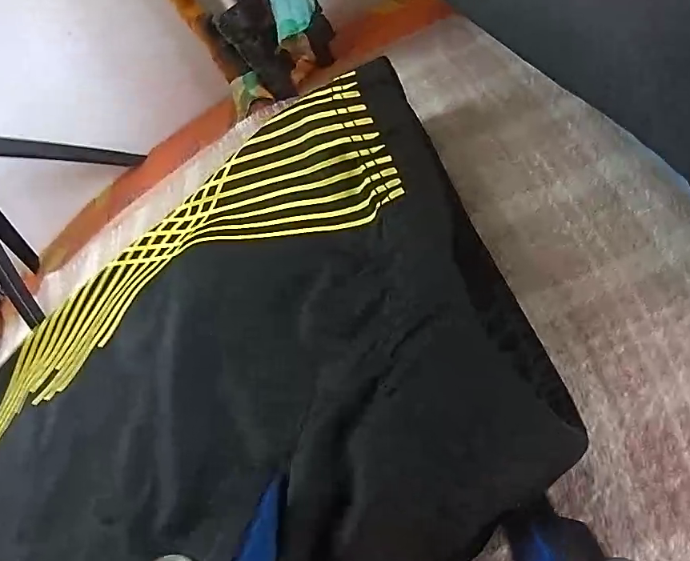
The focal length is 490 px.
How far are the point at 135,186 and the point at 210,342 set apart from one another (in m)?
0.230

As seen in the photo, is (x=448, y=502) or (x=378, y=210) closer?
(x=448, y=502)

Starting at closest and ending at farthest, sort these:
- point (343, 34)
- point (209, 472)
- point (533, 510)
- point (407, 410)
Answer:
point (533, 510), point (407, 410), point (209, 472), point (343, 34)

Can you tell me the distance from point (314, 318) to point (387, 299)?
2.6cm

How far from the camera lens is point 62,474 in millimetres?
195

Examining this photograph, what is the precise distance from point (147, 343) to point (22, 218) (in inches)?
12.06

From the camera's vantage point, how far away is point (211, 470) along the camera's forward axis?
0.146m

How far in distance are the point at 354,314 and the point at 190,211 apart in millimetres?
123

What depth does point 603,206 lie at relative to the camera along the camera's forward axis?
13.8 centimetres

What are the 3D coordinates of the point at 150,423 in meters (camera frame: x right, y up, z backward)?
(-0.076, -0.053, -0.174)

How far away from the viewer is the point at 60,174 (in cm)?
37.5

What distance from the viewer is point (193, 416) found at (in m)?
0.162

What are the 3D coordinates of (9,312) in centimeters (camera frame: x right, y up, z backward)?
(-30.3, -1.8, -36.8)

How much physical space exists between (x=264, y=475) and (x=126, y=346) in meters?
0.115

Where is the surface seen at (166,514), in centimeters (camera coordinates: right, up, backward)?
(-6.2, -7.6, -14.5)

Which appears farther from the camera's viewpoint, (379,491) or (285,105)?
(285,105)

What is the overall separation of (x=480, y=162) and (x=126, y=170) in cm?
32.0

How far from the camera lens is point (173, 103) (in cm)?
34.8

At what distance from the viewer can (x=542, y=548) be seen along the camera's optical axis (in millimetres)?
78

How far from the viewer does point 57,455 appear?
0.205 metres

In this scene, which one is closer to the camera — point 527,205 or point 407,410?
point 407,410

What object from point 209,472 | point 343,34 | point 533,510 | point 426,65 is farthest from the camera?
point 343,34

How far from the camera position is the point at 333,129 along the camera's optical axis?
0.181 meters
